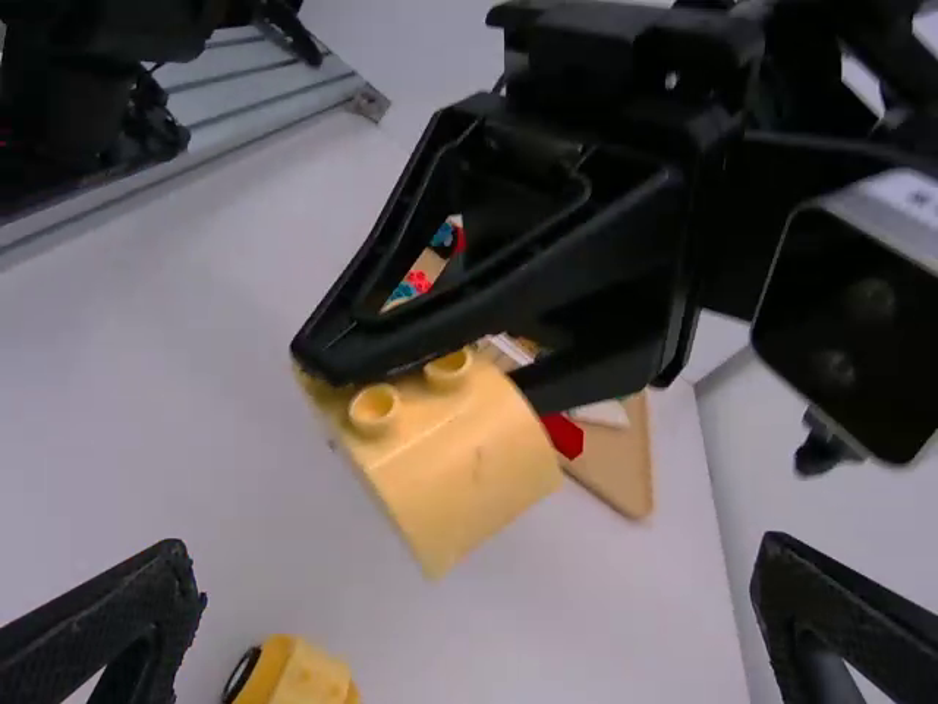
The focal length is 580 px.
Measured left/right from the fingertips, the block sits 0.2 cm to the left.
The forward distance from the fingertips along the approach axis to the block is 1.2 cm.
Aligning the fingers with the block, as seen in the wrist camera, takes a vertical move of 1.3 cm up.
